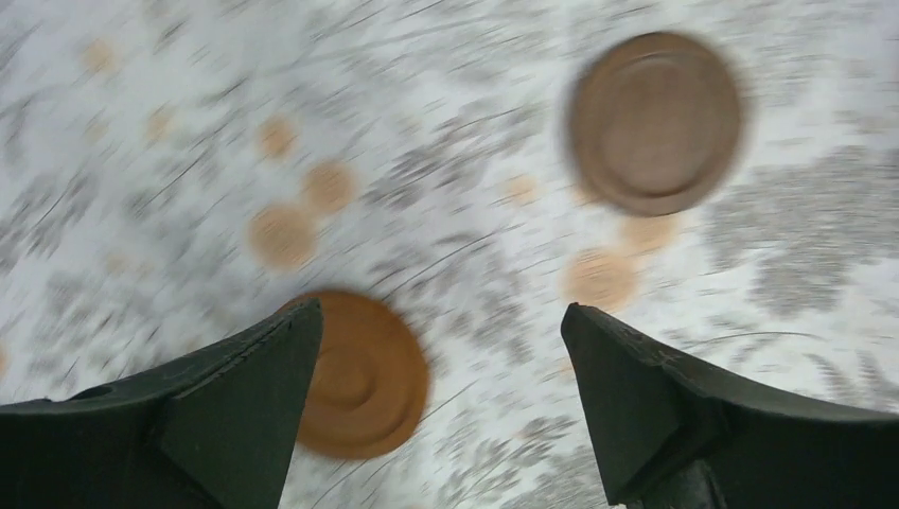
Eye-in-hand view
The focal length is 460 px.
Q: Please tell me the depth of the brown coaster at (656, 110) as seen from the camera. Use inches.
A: roughly 9.0 inches
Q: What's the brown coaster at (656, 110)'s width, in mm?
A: roughly 86 millimetres
